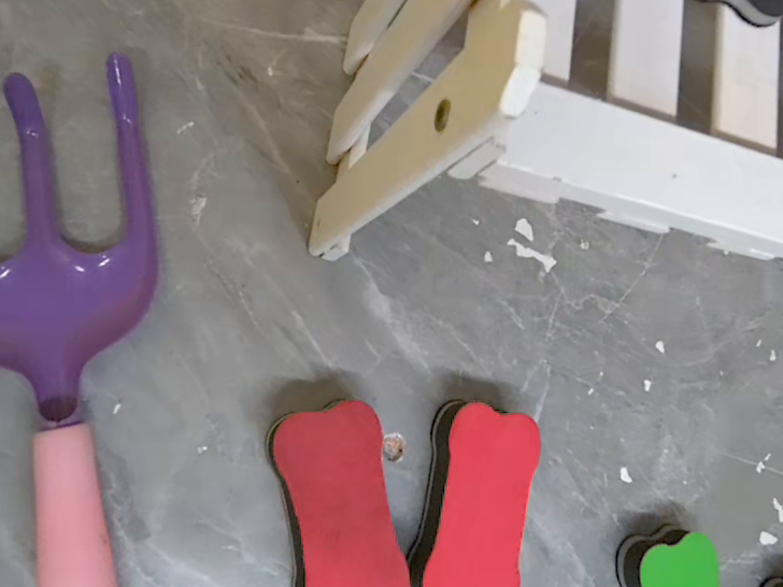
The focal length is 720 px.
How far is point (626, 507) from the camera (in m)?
0.308
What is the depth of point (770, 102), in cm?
19.2
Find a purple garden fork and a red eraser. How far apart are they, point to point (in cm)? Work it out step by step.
Purple garden fork: at (39, 309), depth ≈ 23.8 cm
Red eraser: at (326, 443), depth ≈ 25.1 cm
Difference in the image plane ≈ 10.4 cm
Depth difference = 25.1 − 23.8 = 1.3 cm
Total distance = √(difference in the image plane² + depth difference²) = √(10.4² + 1.3²) = 10.5 cm
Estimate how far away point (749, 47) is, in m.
0.192
